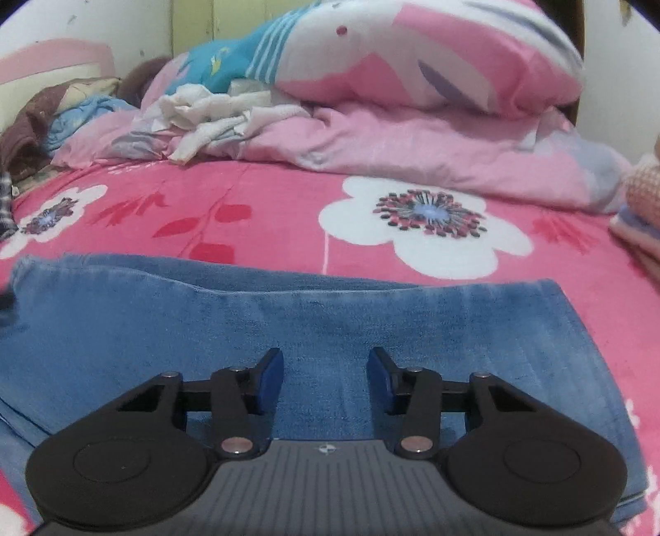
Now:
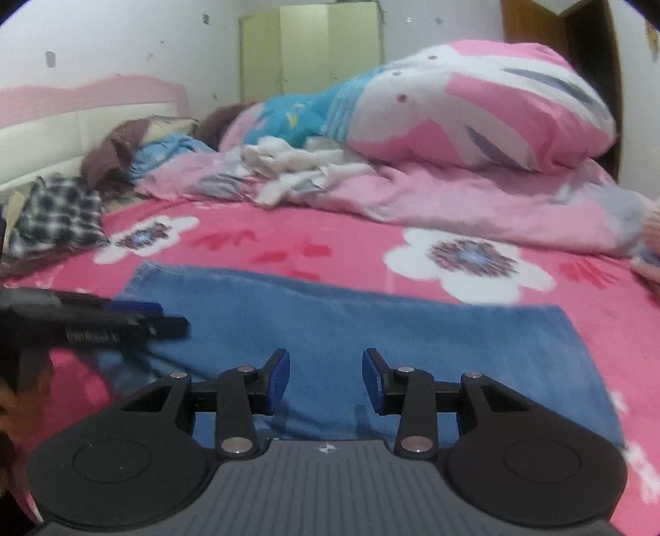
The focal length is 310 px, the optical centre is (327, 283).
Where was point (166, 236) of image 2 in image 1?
[70, 212]
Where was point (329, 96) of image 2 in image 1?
[258, 35]
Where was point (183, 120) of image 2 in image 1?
[105, 80]
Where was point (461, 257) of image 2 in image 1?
[417, 211]
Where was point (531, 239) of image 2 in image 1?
[498, 190]
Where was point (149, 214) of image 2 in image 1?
[60, 188]
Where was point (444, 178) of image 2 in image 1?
[391, 119]
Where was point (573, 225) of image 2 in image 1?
[544, 176]
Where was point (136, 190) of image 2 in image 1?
[53, 162]
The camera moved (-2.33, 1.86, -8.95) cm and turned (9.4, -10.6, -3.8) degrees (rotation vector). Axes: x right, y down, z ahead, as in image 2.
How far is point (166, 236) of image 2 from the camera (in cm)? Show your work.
Same point in image 1: (70, 212)
Lens distortion: too large to triangulate
Depth by eye ≈ 54.5 cm
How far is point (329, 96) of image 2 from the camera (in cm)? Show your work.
Same point in image 1: (258, 35)
Lens distortion: too large to triangulate
Depth by eye ≈ 70.9 cm
